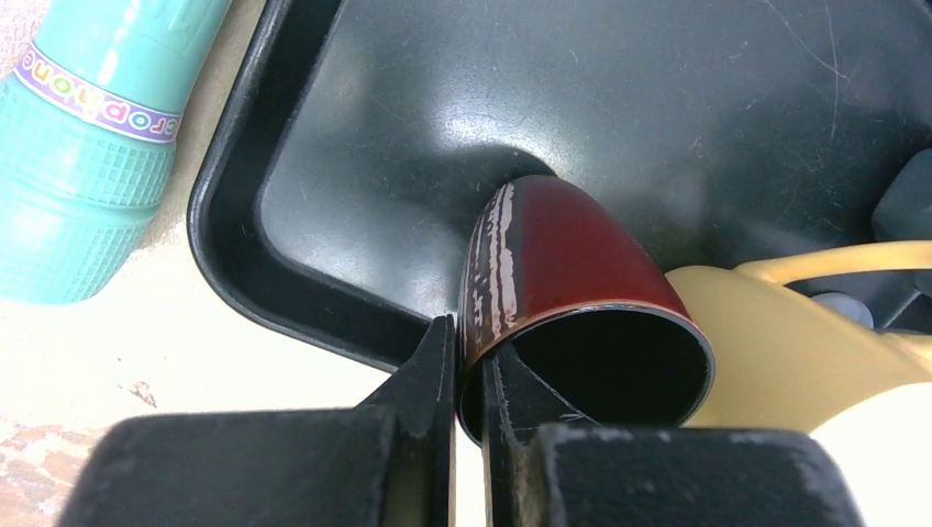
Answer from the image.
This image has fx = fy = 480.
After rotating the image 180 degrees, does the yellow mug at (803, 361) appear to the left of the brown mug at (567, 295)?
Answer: Yes.
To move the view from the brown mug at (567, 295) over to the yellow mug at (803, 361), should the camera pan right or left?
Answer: Right.
